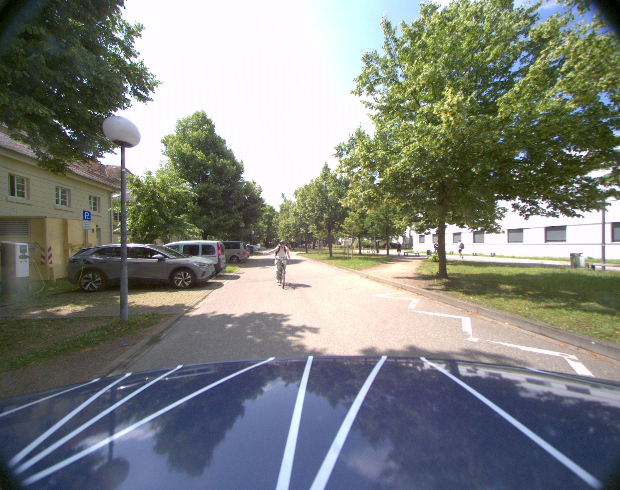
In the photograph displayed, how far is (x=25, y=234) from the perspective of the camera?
828 centimetres

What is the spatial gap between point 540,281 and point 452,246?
2485cm

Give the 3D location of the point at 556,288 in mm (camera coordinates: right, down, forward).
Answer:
(8001, 1329, 7090)

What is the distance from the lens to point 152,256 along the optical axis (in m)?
8.76

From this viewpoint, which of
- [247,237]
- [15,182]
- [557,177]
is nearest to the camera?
[557,177]

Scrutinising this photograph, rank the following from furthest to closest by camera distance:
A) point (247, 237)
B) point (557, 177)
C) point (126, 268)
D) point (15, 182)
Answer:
point (247, 237) → point (15, 182) → point (126, 268) → point (557, 177)

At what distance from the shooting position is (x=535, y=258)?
18.8 m

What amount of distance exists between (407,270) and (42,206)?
26496mm

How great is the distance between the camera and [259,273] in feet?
43.2

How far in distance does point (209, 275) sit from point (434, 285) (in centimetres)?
804

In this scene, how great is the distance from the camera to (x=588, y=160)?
4.43m

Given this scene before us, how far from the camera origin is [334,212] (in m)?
18.2

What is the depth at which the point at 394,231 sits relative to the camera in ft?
70.3

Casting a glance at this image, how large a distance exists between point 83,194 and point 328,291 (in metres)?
25.8

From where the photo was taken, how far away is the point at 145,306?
6.18 meters

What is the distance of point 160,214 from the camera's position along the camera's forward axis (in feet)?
42.9

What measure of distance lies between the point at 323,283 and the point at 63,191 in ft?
82.8

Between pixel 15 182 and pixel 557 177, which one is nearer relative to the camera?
pixel 557 177

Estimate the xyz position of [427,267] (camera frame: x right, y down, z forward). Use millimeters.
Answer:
(6891, 1213, 12962)

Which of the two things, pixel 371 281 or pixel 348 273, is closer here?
pixel 371 281

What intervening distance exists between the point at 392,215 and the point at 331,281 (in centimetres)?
1414

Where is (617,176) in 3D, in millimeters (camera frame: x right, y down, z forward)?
(5745, -1327, 4081)
